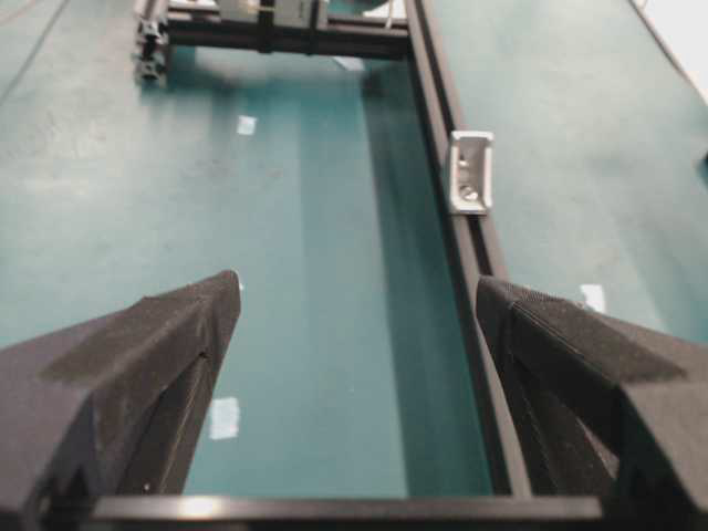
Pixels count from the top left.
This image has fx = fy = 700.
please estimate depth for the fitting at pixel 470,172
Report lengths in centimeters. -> ~33.8 cm
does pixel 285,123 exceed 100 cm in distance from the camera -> nope
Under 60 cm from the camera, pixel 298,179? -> yep
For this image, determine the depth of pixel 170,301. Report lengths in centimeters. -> ~14.0 cm
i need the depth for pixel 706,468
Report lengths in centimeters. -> ~8.8 cm
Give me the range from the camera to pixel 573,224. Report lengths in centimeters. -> ~38.7 cm
